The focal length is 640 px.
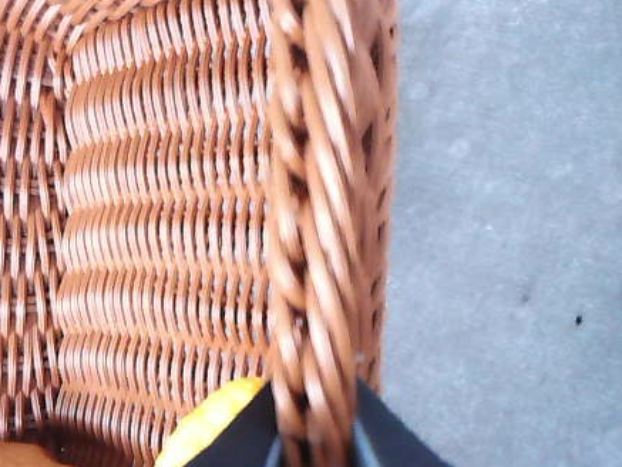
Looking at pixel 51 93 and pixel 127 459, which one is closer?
pixel 127 459

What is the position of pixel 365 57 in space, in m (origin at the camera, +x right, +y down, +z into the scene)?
(0.010, -0.031, 0.114)

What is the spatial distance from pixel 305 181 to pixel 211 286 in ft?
0.331

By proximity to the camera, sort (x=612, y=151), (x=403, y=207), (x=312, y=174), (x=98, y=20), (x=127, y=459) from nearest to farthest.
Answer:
(x=312, y=174) → (x=127, y=459) → (x=98, y=20) → (x=612, y=151) → (x=403, y=207)

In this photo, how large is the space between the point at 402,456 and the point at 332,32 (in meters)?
0.068

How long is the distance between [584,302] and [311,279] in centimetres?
21.3

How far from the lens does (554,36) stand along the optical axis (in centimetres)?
31.8

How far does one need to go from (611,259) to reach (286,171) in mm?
219

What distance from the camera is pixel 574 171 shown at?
0.973 feet

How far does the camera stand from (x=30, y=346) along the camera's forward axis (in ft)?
0.819

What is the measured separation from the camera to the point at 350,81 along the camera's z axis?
107mm

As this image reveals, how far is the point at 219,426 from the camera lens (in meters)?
0.164

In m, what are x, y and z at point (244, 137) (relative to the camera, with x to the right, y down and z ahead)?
(-0.021, -0.030, 0.201)

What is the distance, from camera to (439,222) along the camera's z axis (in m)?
0.320

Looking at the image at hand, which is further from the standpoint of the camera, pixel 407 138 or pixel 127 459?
pixel 407 138

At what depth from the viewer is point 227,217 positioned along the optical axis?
20.0 centimetres

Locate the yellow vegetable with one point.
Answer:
(205, 426)

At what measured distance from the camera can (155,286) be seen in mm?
217
